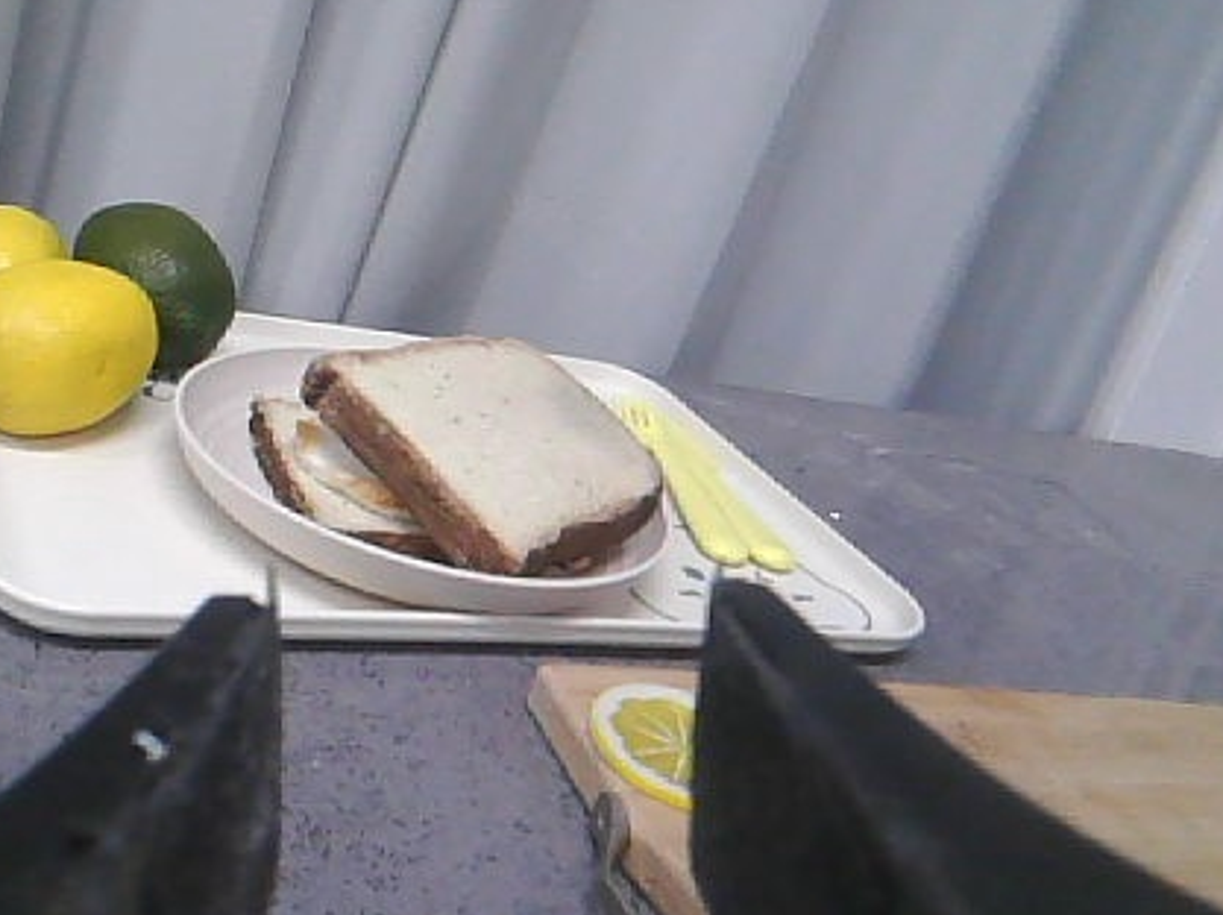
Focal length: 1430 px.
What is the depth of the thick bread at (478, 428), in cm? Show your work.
Actual size ≈ 10.8 cm
Endpoints: (403, 347), (596, 556)
Size in pixels = √((596 - 403)² + (556 - 347)²) = 284 px
Distance from the camera = focal length · actual size / size in pixels = 1430 · 10.8 / 284 = 54.4 cm
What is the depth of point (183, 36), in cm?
67.9
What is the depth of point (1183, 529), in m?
0.843
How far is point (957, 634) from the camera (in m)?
0.616
